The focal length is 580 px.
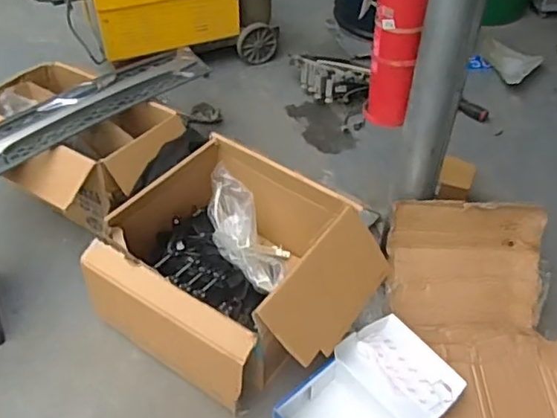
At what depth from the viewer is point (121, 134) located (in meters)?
1.940

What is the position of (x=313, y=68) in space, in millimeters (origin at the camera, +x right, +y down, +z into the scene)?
(155, -612, 2538)

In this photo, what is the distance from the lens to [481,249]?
65.83 inches

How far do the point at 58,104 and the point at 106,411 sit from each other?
0.985m

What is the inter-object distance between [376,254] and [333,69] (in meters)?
1.149

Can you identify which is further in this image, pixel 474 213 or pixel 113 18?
pixel 113 18

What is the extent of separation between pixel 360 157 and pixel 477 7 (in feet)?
3.009

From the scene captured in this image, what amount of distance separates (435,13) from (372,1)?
22.0 cm

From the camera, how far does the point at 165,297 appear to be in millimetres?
1473

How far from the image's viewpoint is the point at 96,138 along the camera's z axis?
205.1cm

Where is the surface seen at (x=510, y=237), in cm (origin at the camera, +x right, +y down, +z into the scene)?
(68.4, 8.4, 167.1)

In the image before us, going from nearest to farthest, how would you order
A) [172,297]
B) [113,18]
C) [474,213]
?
[172,297], [474,213], [113,18]

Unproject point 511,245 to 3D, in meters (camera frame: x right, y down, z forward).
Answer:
(0.685, 0.106, 1.669)

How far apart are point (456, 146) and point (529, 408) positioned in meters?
1.269

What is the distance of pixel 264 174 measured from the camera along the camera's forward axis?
70.10 inches

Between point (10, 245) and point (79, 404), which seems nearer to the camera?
point (79, 404)

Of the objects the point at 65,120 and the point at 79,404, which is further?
the point at 65,120

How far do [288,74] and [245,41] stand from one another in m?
0.262

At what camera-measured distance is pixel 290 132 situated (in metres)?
2.384

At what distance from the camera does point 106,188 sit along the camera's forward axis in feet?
5.728

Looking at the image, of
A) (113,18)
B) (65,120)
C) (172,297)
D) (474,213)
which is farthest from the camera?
(113,18)

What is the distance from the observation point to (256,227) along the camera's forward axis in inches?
72.24

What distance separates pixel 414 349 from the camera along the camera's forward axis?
155.4 centimetres
